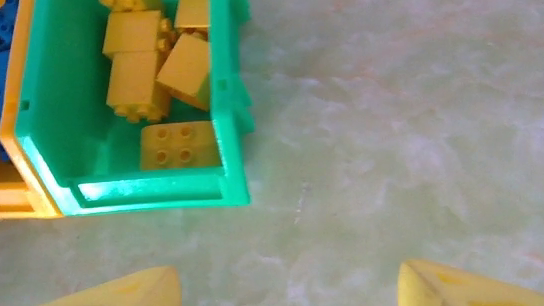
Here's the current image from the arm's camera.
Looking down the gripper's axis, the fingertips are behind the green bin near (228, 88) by 12.4 centimeters.
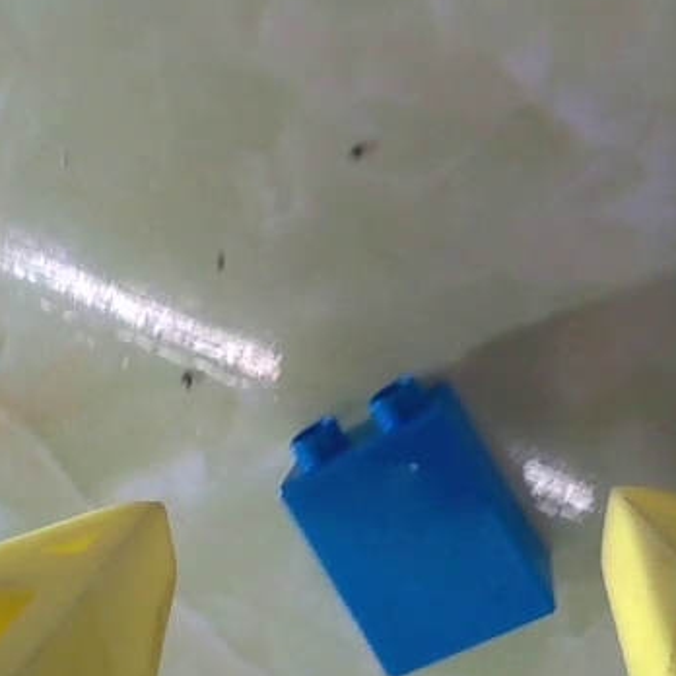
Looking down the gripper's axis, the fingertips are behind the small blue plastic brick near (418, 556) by 2.1 centimeters.
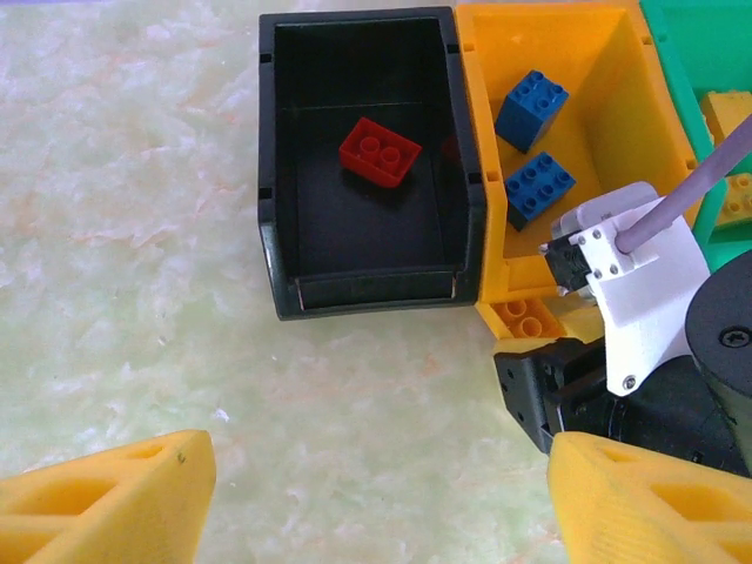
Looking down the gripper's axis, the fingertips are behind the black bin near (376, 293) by 16.5 centimeters.
